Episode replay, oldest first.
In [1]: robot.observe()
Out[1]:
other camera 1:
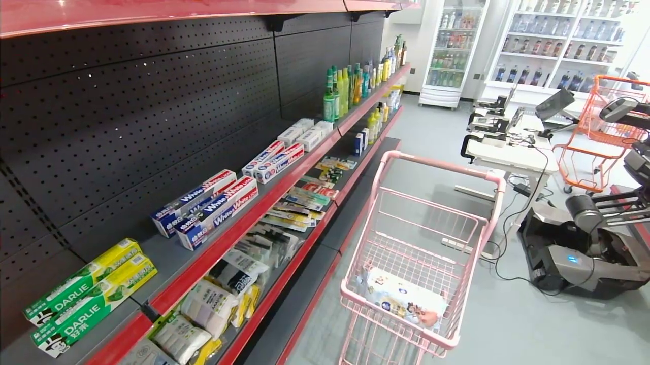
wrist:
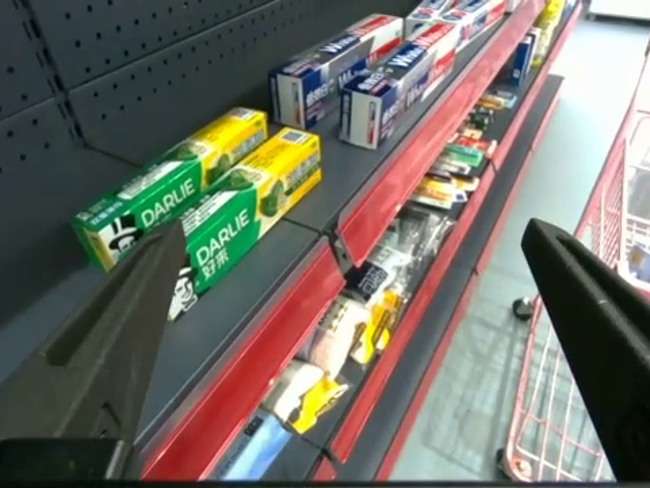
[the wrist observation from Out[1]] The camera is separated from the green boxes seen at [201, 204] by 32 cm.
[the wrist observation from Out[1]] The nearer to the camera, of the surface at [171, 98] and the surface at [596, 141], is the surface at [171, 98].
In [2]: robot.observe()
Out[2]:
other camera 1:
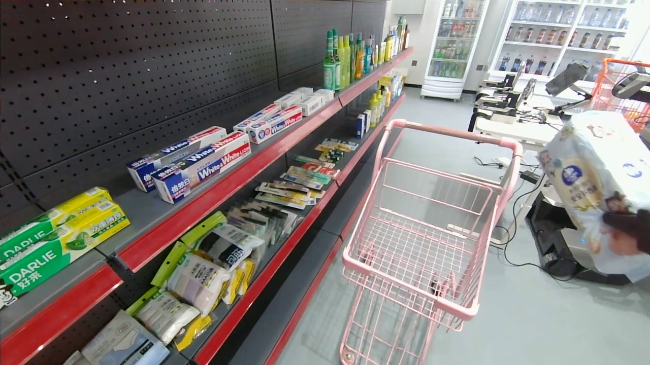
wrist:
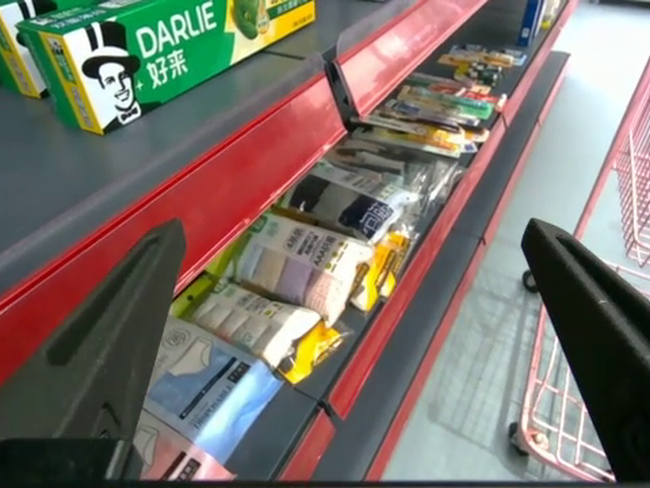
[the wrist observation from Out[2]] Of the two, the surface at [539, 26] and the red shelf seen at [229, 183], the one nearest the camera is the red shelf seen at [229, 183].
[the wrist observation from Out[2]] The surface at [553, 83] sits 209 cm from the camera.
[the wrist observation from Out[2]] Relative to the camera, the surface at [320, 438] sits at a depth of 57 cm.
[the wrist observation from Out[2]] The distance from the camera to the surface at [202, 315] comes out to 65 cm.
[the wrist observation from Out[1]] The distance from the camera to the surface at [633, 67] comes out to 285 cm.
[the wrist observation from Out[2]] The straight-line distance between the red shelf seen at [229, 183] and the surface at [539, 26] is 166 cm.
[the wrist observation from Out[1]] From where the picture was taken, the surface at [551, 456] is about 114 cm away.
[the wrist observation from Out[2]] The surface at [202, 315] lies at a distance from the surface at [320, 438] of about 24 cm.
